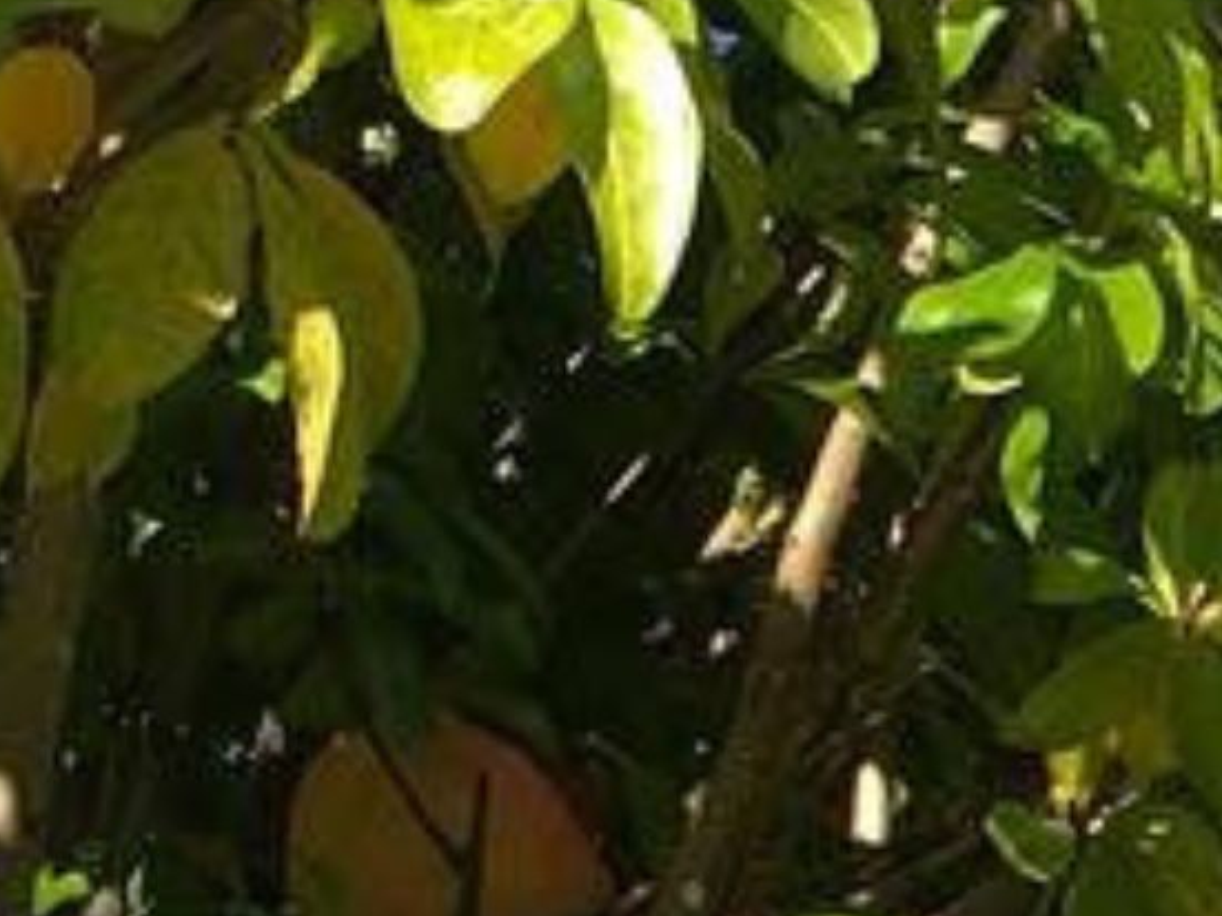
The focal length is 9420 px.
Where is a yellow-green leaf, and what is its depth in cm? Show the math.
Location: (335, 327)
Endpoints: (313, 163), (349, 522)
Size in the image = √((349 - 313)² + (522 - 163)²) = 361 px
Actual size ≈ 5.2 cm
Depth = focal length · actual size / size in the image = 9420 · 5.2 / 361 = 135.7 cm
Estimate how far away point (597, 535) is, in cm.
194.9
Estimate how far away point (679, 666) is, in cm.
195.7
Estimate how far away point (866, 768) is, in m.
1.934
